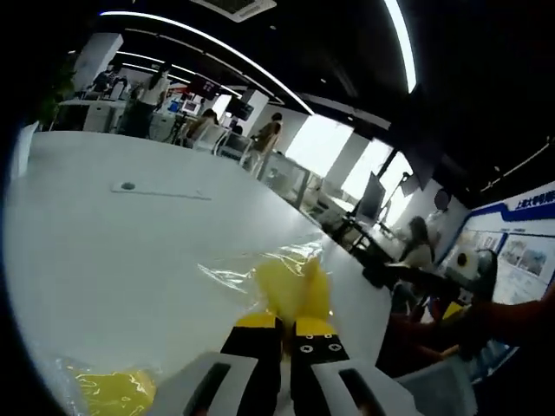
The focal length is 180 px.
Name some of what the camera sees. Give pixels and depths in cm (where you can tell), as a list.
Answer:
- bagged yellow block (293,290): 10.2 cm
- blue-edged poster board (520,238)

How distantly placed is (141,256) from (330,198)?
212.2cm

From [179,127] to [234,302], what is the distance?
332.1 centimetres

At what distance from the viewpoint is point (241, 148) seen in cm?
268.7

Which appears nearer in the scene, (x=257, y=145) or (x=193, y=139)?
(x=193, y=139)

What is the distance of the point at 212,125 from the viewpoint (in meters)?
2.02

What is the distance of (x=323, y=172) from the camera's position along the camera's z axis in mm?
4398

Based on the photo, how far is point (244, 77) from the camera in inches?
151.43

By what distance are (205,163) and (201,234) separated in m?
0.51

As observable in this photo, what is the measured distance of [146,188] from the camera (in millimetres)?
319

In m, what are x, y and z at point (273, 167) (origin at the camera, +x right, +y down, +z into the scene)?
(-0.099, -0.423, 1.316)

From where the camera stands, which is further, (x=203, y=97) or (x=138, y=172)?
(x=203, y=97)

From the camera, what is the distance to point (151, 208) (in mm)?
285

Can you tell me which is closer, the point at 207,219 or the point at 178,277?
the point at 178,277

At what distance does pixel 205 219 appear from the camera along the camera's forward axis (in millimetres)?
367

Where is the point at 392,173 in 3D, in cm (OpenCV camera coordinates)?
(210.3, -101.5, 312.9)

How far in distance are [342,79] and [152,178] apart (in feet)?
11.11

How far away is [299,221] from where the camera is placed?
2.345 ft
